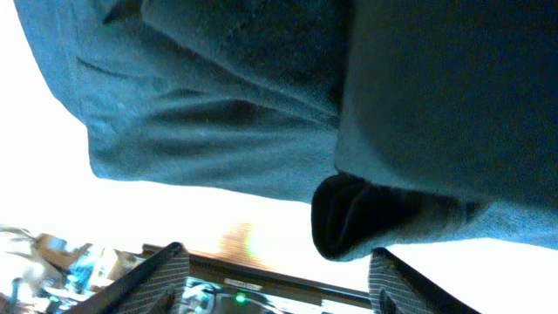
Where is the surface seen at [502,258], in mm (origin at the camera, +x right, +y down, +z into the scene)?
(168, 76, 211)

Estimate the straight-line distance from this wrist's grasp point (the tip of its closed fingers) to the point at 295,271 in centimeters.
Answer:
25.2

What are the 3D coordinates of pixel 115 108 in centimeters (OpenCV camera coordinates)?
(-9.3, -2.8, 15.8)

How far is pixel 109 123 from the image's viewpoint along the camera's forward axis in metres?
0.166

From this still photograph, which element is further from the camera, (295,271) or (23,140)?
(295,271)

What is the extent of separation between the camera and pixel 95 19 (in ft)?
0.405

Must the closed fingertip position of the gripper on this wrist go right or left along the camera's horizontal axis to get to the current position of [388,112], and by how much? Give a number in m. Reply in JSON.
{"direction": "right", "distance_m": 0.032}

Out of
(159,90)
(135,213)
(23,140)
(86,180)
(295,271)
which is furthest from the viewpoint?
(295,271)

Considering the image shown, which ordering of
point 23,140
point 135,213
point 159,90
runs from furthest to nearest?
1. point 135,213
2. point 23,140
3. point 159,90

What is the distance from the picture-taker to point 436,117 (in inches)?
3.09

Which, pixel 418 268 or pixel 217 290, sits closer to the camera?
pixel 418 268

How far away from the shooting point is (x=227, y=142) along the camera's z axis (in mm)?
156

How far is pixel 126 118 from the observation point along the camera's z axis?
16.2 centimetres

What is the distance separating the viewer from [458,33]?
0.235 feet

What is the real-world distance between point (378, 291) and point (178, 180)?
139mm

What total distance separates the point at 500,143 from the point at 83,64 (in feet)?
0.588

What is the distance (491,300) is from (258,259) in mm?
241

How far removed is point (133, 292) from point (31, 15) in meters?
0.144

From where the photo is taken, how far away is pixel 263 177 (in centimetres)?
17.1

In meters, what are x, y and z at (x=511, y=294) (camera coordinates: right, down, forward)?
(0.214, 0.126, 0.259)

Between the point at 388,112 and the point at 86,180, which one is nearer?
the point at 388,112

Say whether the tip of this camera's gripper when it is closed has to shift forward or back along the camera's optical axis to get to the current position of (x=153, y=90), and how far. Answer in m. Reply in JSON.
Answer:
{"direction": "forward", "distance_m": 0.048}

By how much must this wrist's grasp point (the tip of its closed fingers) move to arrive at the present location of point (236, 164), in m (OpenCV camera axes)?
(-0.024, -0.030, 0.071)

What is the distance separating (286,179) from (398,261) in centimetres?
9.6

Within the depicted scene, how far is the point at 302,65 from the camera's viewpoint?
0.302 ft

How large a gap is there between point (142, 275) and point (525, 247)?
23.8 centimetres

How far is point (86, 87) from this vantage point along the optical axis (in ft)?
0.498
